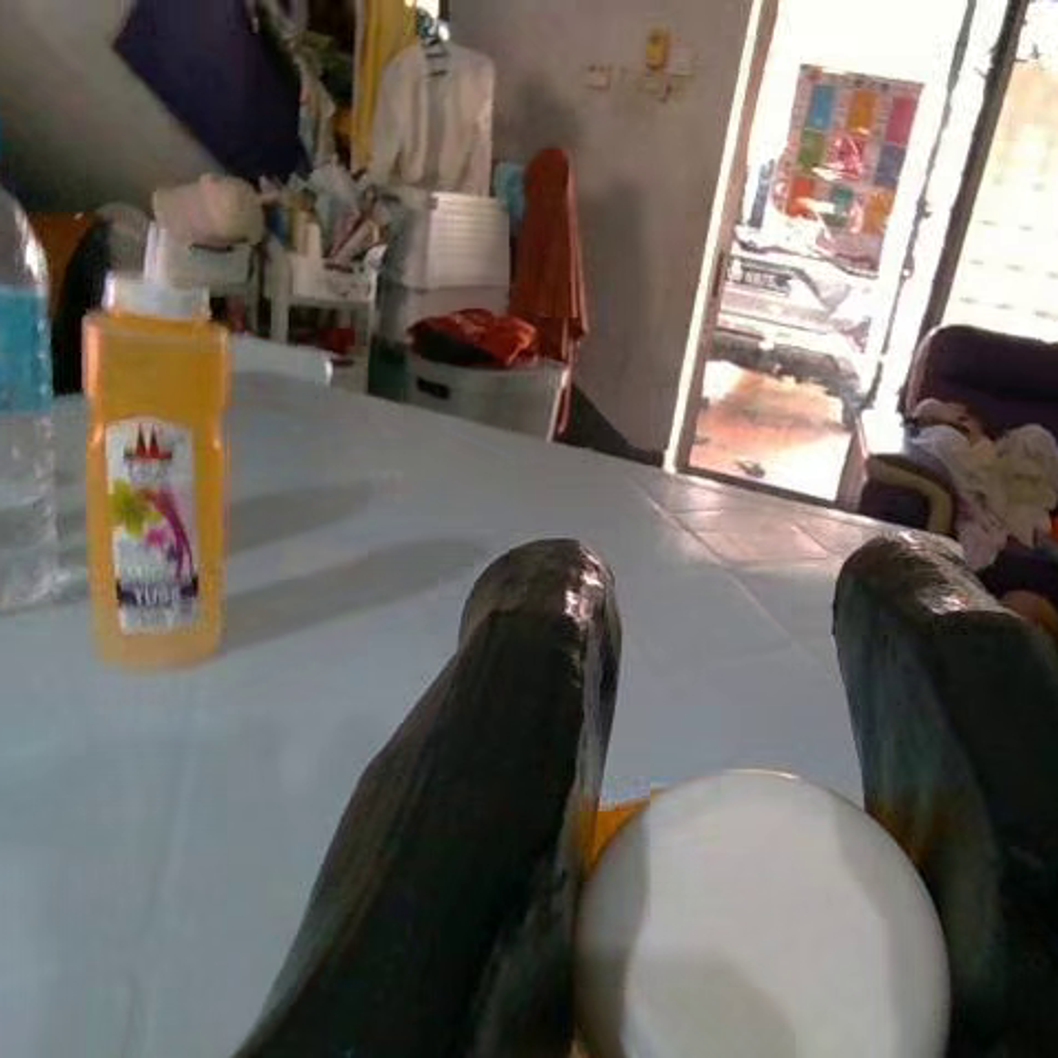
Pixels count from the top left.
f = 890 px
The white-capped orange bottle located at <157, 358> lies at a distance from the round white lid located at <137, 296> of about 1.0 in.
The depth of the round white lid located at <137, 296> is 13.7 in.
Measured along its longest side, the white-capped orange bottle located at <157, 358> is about 6.4 in.
